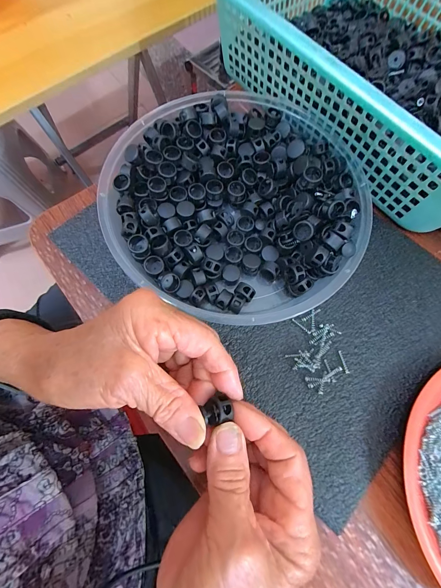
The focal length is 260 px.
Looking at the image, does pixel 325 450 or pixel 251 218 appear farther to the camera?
pixel 251 218

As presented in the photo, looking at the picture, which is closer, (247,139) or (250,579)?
(250,579)

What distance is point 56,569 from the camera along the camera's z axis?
19.9 cm

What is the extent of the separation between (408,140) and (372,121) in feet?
0.114

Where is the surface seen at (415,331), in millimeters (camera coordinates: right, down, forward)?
(176, 34, 237)

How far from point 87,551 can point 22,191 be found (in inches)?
29.17

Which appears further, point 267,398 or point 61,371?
point 267,398

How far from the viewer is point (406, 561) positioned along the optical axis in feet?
0.637

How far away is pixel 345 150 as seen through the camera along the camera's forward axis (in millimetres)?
266

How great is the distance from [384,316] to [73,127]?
51.77 inches

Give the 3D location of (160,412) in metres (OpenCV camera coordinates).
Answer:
(-0.033, 0.065, 0.145)

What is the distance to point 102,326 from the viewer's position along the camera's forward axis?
13.9 centimetres

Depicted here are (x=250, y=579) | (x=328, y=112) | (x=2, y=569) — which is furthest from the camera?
(x=328, y=112)

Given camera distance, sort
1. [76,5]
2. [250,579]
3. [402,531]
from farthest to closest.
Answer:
[76,5], [402,531], [250,579]

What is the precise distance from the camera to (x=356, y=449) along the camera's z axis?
20.5 centimetres

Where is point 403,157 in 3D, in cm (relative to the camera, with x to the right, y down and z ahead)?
(15.3, -11.4, 21.9)

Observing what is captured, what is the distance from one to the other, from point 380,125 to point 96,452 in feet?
1.327

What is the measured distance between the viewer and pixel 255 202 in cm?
25.3

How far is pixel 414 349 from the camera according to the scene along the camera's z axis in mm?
233

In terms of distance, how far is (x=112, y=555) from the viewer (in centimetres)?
25.2

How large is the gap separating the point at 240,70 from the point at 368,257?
273 mm

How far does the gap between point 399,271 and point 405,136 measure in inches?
4.60

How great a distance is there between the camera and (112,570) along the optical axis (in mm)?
253
